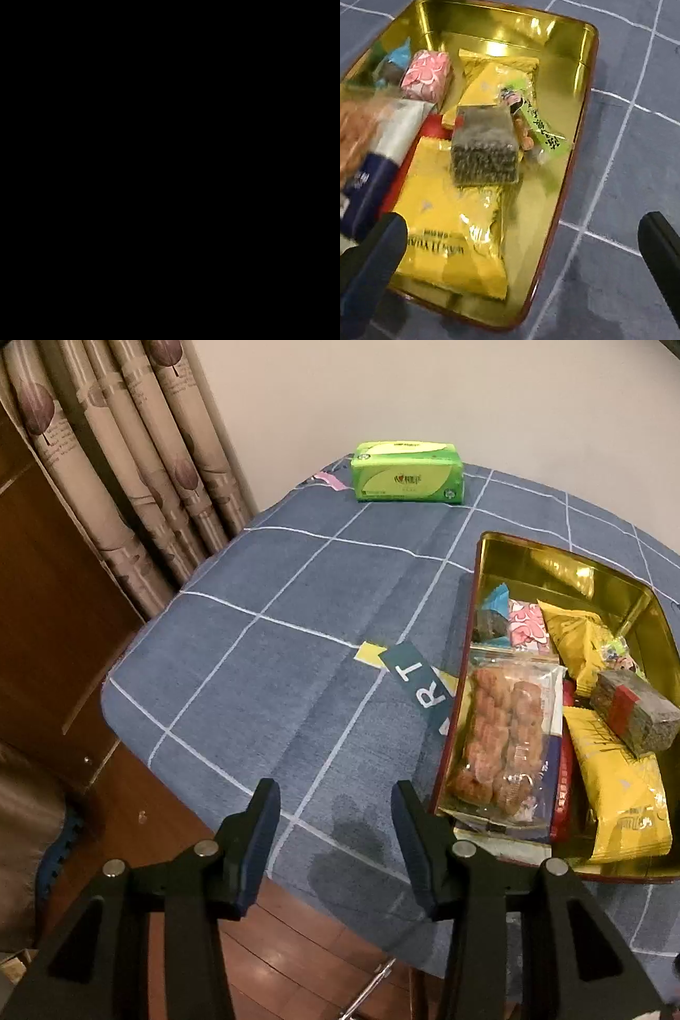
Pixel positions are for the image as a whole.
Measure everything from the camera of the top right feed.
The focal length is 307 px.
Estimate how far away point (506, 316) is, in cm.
16.4
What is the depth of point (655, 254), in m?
0.090
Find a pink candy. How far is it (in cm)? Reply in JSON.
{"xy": [426, 74], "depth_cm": 23.9}
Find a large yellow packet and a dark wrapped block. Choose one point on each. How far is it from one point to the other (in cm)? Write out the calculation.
Large yellow packet: at (450, 230), depth ~ 15.4 cm
Dark wrapped block: at (482, 151), depth ~ 16.1 cm
Difference across the image ~ 4.6 cm
Depth difference = 16.1 - 15.4 = 0.7 cm
Straight-line distance = sqrt(difference across the image**2 + depth difference**2) = sqrt(4.6**2 + 0.7**2) = 4.7 cm
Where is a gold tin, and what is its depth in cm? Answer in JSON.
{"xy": [574, 72], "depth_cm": 27.9}
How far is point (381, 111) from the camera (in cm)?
20.1
